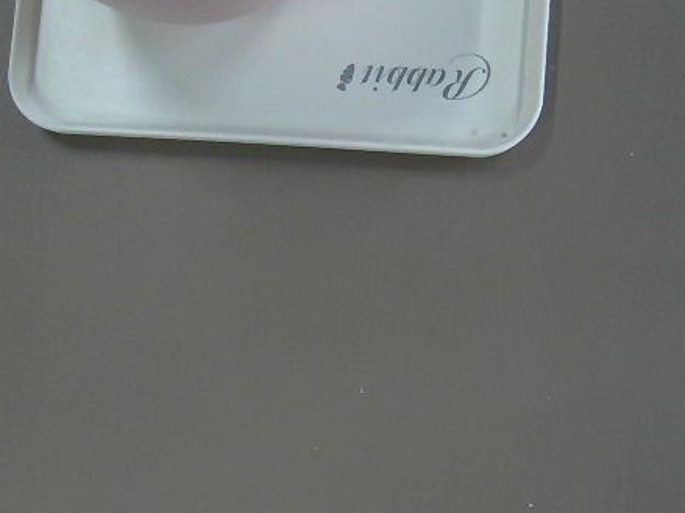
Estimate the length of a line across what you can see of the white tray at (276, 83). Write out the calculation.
True size: about 31.4 cm
Edges: (8, 72), (545, 72)
Apparent size = 545 - 8 = 537 px
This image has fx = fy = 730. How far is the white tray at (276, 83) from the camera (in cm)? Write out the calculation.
Distance = focal length * true size / apparent size = 730 * 31.4 / 537 = 42.7 cm
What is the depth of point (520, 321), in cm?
41.6
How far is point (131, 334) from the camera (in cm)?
42.3
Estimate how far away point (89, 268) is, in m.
0.426
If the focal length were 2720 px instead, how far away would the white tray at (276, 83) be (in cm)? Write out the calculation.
Distance = focal length * true size / apparent size = 2720 * 31.4 / 537 = 159.0 cm
